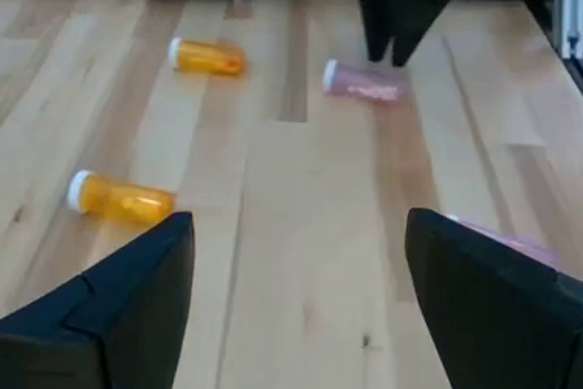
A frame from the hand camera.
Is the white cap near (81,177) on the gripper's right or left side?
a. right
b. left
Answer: b
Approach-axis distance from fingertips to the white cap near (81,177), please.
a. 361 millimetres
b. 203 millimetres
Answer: b
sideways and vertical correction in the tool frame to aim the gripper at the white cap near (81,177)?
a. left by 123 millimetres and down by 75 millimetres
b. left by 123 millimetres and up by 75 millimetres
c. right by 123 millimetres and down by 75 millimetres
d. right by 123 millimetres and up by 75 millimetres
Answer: a
